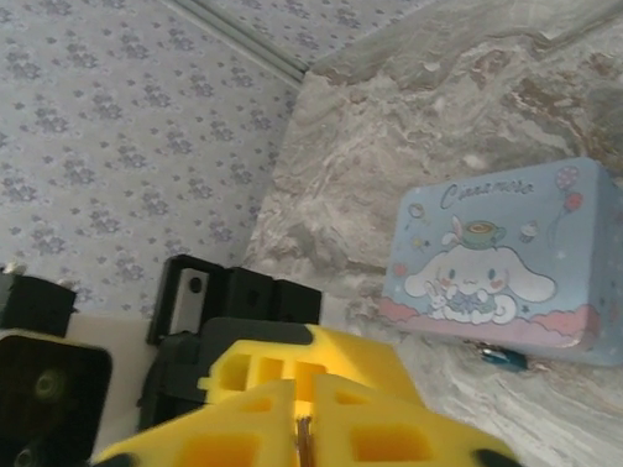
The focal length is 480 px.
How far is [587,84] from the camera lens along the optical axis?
1.395 feet

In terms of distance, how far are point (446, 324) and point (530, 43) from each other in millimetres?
317

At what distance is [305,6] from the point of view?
747 mm

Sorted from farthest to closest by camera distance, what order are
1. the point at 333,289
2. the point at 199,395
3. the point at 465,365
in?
the point at 333,289 → the point at 465,365 → the point at 199,395

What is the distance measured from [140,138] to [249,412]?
2.519 ft

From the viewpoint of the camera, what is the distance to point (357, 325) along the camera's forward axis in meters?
0.552

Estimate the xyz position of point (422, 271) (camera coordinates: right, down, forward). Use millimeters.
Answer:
(91, 31, 403)

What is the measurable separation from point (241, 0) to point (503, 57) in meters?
0.465

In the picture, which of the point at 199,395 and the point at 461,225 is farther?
the point at 461,225

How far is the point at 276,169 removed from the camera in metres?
0.851

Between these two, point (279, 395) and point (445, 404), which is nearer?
point (279, 395)

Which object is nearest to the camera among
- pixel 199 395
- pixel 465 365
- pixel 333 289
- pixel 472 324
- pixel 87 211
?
pixel 199 395

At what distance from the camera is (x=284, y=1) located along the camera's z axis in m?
0.752

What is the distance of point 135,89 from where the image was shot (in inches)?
30.28

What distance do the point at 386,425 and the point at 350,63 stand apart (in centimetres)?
77.2

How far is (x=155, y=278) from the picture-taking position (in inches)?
30.68

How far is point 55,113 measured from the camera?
0.701 metres

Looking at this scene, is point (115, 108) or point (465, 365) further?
point (115, 108)

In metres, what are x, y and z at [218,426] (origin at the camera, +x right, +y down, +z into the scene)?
(-0.014, 0.029, 0.073)

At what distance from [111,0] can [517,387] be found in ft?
2.557

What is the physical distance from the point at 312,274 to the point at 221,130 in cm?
35.1

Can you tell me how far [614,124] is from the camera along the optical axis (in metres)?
0.392

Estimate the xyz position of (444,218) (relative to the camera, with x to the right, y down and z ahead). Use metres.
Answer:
(0.110, -0.013, 0.402)
